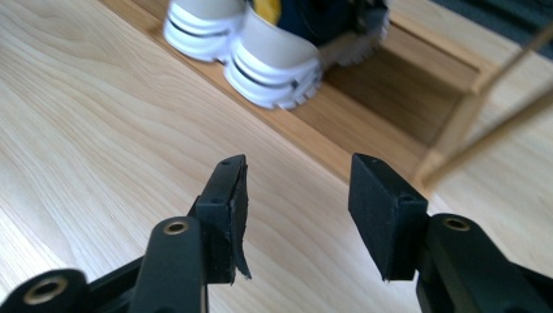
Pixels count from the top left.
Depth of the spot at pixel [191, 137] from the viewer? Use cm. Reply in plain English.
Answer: The scene depth at the spot at pixel [191, 137] is 25.3 cm.
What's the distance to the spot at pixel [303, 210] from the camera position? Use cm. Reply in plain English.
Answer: In this image, the depth of the spot at pixel [303, 210] is roughly 22.8 cm.
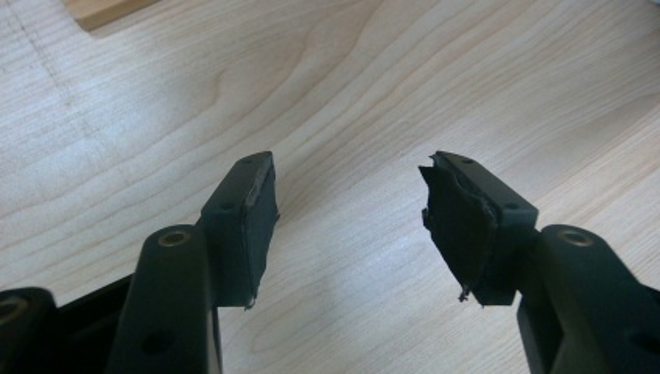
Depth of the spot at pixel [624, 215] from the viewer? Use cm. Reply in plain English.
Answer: The scene depth at the spot at pixel [624, 215] is 20.7 cm.
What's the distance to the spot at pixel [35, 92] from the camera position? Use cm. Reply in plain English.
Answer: In this image, the depth of the spot at pixel [35, 92] is roughly 16.0 cm.
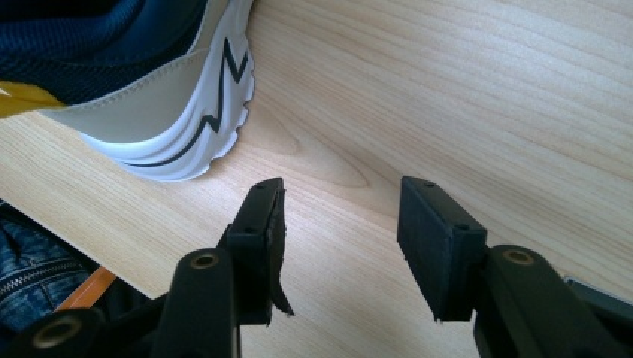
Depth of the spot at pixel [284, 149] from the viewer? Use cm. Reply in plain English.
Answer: The scene depth at the spot at pixel [284, 149] is 16.9 cm.
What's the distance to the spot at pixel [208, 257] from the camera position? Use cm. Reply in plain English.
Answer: In this image, the depth of the spot at pixel [208, 257] is roughly 7.1 cm.
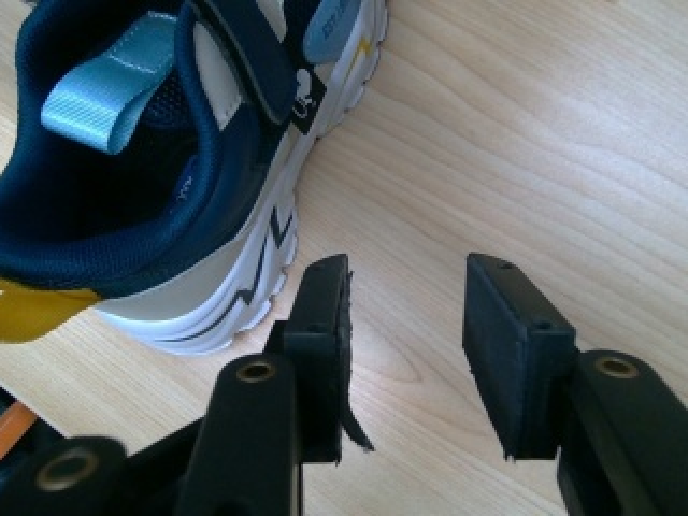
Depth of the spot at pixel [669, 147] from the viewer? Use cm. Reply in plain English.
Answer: The scene depth at the spot at pixel [669, 147] is 18.2 cm.
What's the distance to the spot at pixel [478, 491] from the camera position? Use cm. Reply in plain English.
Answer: In this image, the depth of the spot at pixel [478, 491] is roughly 19.2 cm.
